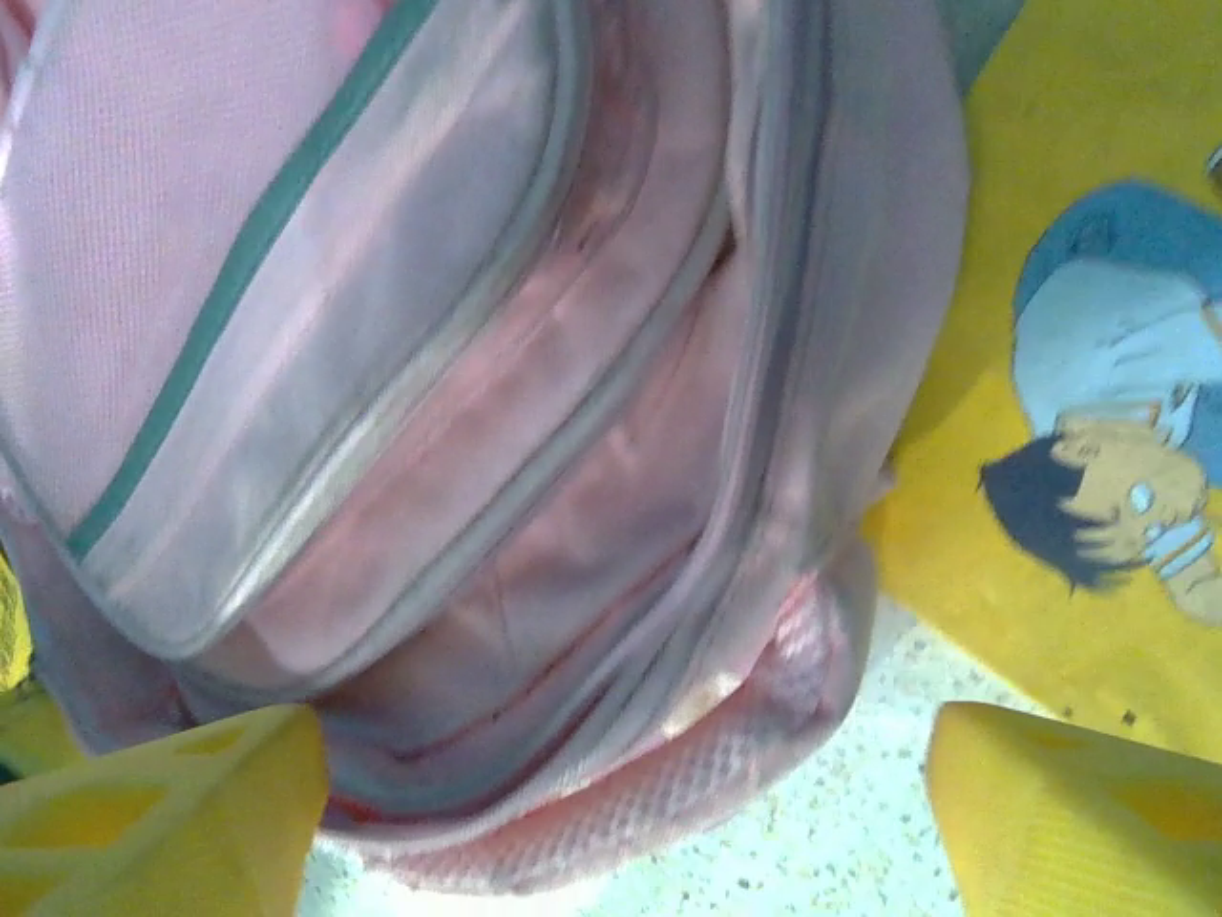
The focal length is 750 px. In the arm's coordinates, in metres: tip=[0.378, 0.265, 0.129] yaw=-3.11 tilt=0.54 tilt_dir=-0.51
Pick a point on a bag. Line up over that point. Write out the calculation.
Bag: at (464, 344)
Where the gripper would land: (767, 589)
Error right in the image: about -0.064 m
Error up in the image: about 0.047 m
Image right, in the arm's axes = (cos(yaw), sin(yaw)) = (cos(-3.11), sin(-3.11)) = (-1.000, -0.032)
Image up, in the arm's axes = (-sin(yaw), cos(yaw)) = (0.032, -1.000)
Move = error right * image right + error up * image up = -0.064 * (-1.000, -0.032) + 0.047 * (0.032, -1.000) = (0.066, -0.045) m
New position = tip + move = (0.378, 0.265) + (0.066, -0.045) = (0.444, 0.220) m
Length of the move = sqrt(0.066^2 + (-0.045)^2) = 0.080 m
Lined up before the move (within 0.02 m)? 0.080 >= 0.02, so no
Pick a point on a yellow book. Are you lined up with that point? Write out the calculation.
Yellow book: at (1045, 530)
Where the gripper would land: (767, 589)
Error right in the image: about 0.048 m
Error up in the image: about 0.006 m
Image right, in the arm's axes = (cos(yaw), sin(yaw)) = (cos(-3.11), sin(-3.11)) = (-1.000, -0.032)
Image up, in the arm's axes = (-sin(yaw), cos(yaw)) = (0.032, -1.000)
Move = error right * image right + error up * image up = 0.048 * (-1.000, -0.032) + 0.006 * (0.032, -1.000) = (-0.048, -0.008) m
New position = tip + move = (0.378, 0.265) + (-0.048, -0.008) = (0.330, 0.257) m
Length of the move = sqrt((-0.048)^2 + (-0.008)^2) = 0.049 m
Lined up (within 0.02 m)? 0.049 >= 0.02, so no
